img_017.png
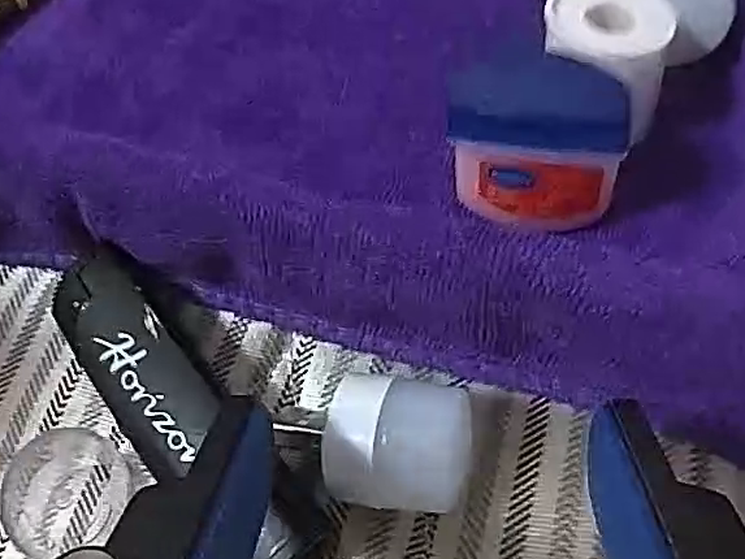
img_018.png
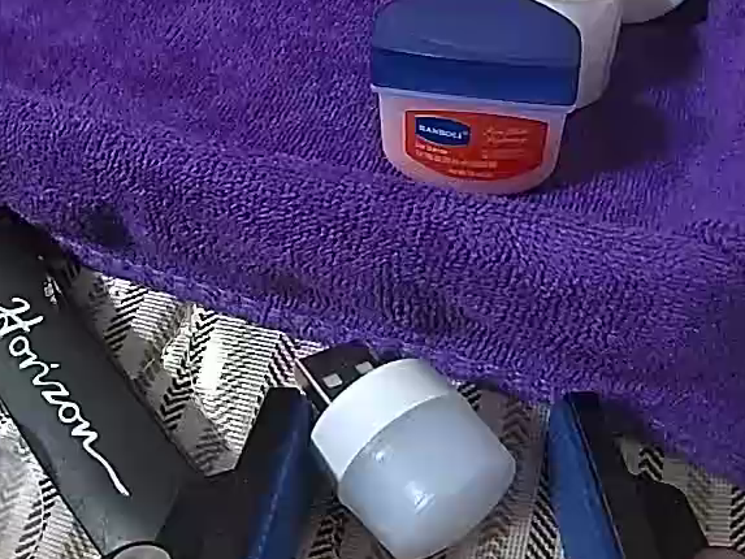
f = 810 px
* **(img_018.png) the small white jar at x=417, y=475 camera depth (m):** 0.10
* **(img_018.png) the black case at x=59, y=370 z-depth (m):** 0.11
